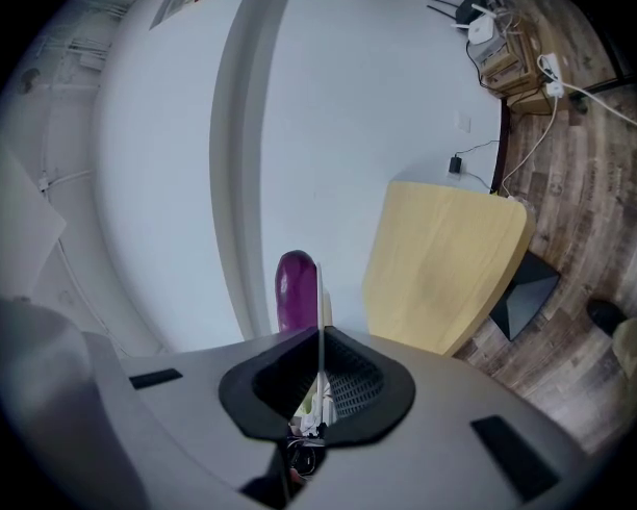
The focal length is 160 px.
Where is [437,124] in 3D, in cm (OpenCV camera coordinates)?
(56.6, -62.0, 49.9)

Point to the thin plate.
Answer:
[320, 295]

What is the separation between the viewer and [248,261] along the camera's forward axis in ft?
3.07

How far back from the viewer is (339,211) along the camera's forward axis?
749mm

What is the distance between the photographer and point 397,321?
0.44 m

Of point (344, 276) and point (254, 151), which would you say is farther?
point (344, 276)

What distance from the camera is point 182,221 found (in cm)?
66.2

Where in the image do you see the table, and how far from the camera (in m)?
(446, 261), 0.268 m

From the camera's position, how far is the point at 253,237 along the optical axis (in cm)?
85.7

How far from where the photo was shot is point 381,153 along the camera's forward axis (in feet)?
1.99

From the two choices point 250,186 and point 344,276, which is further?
point 344,276

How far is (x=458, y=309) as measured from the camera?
0.21 m

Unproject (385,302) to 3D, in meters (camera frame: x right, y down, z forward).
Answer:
(0.252, 0.180, 0.554)

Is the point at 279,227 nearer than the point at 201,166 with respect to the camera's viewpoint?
No

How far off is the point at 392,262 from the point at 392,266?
0.051 ft

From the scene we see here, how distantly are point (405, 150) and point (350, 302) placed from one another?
36.30 inches

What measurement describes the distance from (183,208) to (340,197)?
787 millimetres

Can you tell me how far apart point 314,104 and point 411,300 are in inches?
33.29

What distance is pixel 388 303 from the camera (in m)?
0.52

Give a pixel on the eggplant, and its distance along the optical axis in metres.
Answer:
[297,290], 0.139 metres
